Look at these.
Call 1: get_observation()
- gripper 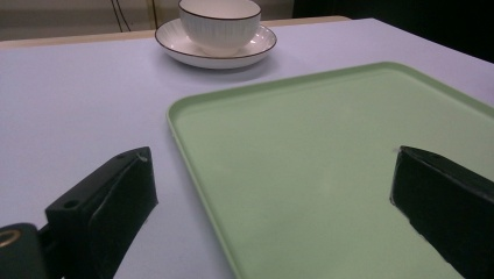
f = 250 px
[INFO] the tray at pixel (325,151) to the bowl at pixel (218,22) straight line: 20.4cm
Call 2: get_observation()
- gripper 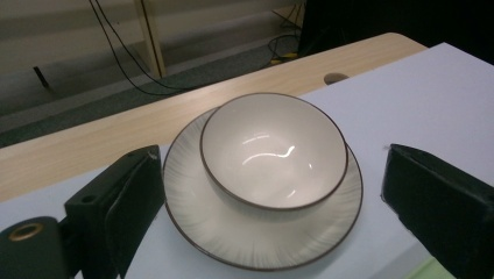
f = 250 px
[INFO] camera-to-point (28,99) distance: 131.8cm
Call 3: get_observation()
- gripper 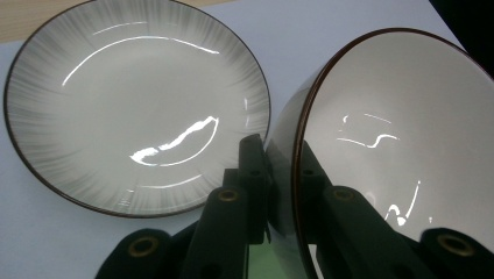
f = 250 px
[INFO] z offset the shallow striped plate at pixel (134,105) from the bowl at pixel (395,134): 8.1cm
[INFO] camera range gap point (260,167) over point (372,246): 2.8cm
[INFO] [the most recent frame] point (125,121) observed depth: 19.7cm
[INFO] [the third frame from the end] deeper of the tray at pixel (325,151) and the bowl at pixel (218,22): the bowl
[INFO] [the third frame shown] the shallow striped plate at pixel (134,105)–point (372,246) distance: 19.8cm
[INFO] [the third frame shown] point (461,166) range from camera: 10.6cm
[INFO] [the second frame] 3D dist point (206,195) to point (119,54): 152.7cm
